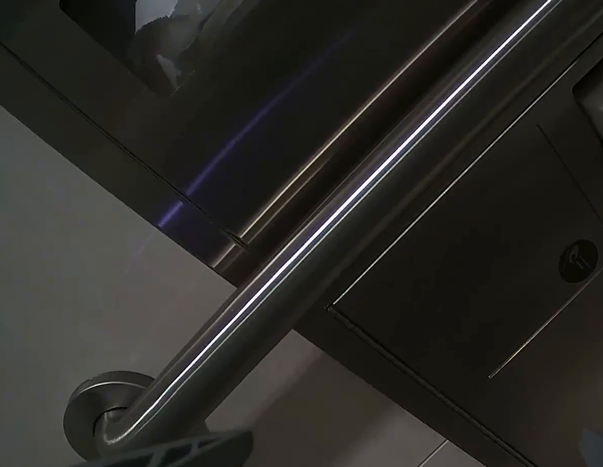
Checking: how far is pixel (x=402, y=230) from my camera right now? 33.9 cm
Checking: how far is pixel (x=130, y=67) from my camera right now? 28.9 cm
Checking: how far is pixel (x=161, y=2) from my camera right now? 26.2 cm
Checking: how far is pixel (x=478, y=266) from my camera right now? 35.4 cm
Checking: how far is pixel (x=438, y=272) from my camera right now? 35.1 cm
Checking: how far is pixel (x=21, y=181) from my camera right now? 30.2 cm
